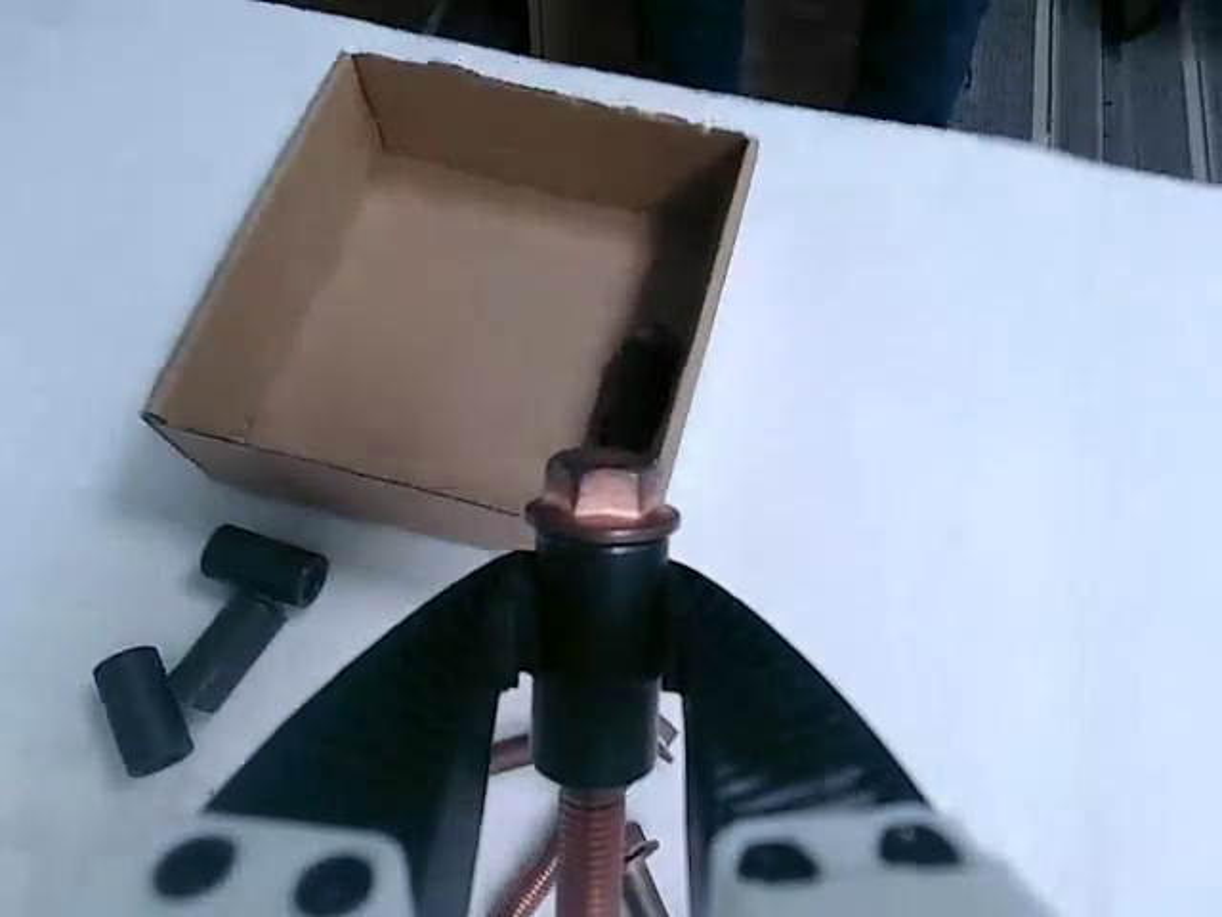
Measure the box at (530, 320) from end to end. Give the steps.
Real span: about 15.2 cm
Edges: (231, 244), (699, 364)
Apparent span = sqrt((699 - 231)^2 + (364 - 244)^2) = 483 px
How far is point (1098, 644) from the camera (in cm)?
27.7
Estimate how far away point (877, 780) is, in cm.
8.7
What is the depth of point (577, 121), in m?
0.311
